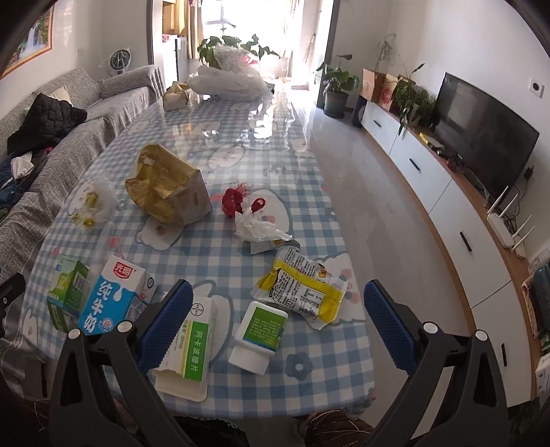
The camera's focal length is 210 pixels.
Query: Give a pixel on a medicine box, and its distance along the optical axis in inches. Write "missing" for anything that's not in the picture.
Result: (190, 351), 6.7 inches
Query: Find the white bottle. Give the pixel, then the depth in inches. Write "missing" for anything that's not in the picture.
Result: (260, 334), 6.9 inches
Query: the spot at (406, 344) vs the spot at (439, 211), which is further away
Result: The spot at (439, 211).
Query: i need the depth for the spot at (298, 363)
Use inches.
Result: 7.6 inches.
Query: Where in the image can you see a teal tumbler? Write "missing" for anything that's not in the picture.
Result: missing
